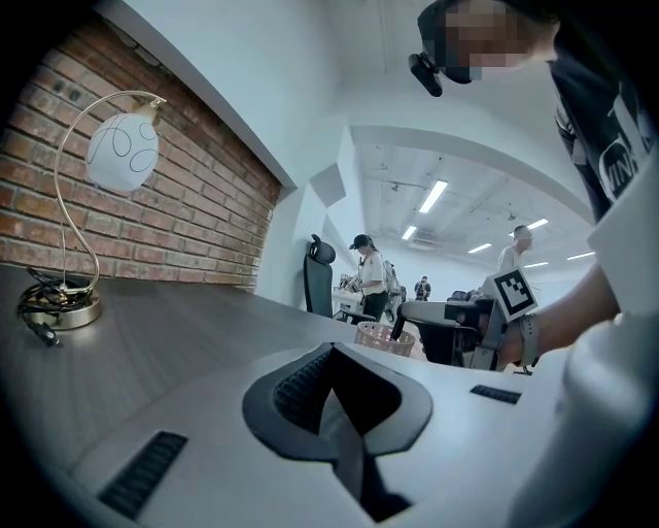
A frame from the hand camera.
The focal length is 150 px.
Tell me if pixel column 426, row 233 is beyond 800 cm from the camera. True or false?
false
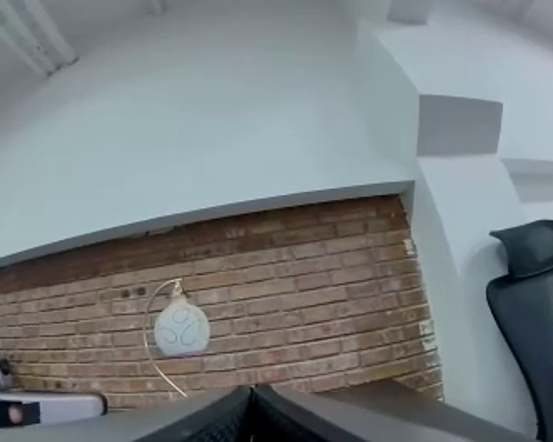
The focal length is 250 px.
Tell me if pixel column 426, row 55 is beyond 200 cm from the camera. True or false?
false
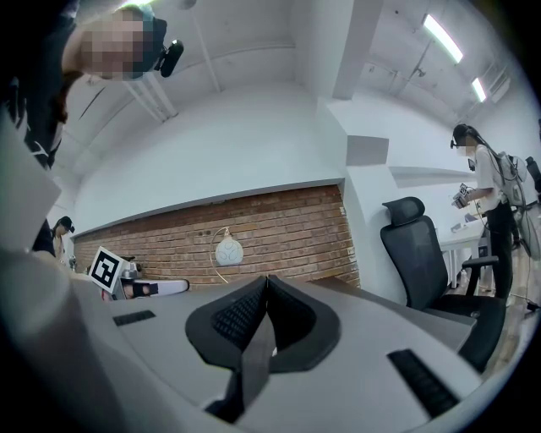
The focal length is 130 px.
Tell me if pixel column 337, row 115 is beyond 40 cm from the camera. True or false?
true
